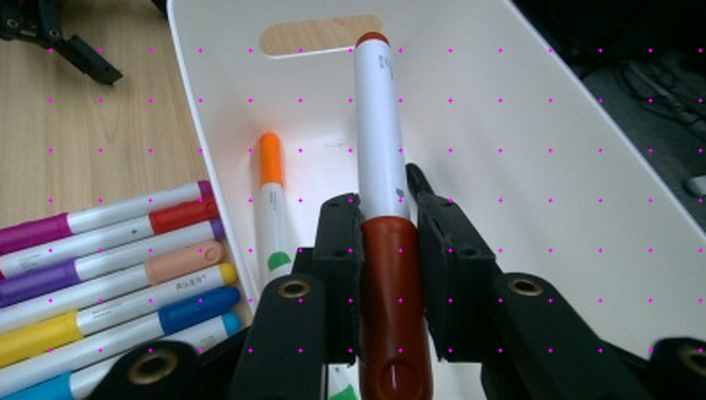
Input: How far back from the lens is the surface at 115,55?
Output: 12.9 inches.
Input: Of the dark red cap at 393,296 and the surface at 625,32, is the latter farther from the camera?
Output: Yep.
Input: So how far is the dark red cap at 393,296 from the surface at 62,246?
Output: 9.2 inches.
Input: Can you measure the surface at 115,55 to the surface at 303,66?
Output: 7.4 inches.
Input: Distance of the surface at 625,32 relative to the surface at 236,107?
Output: 66.4 inches.
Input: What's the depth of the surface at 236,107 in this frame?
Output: 10.3 inches.
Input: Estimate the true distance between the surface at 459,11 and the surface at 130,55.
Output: 10.8 inches.
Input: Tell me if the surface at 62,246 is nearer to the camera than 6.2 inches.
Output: Nope.
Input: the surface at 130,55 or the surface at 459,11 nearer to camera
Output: The surface at 459,11.
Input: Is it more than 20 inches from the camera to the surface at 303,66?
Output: Nope.
